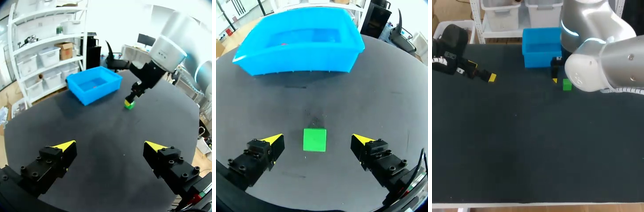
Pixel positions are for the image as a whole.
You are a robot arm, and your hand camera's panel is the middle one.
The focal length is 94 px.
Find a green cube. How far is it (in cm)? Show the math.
Position in the image: (315, 140)
Edges: (302, 139), (326, 140)
Size in the image = √((326 - 302)² + (140 - 139)²) = 24 px
Physical size ≈ 2.8 cm
Depth = focal length · physical size / size in the image = 94 · 2.8 / 24 = 11.0 cm
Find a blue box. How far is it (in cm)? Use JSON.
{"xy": [296, 64], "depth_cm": 14.1}
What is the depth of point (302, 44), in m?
0.10
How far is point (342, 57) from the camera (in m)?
0.12
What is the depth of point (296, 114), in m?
0.14
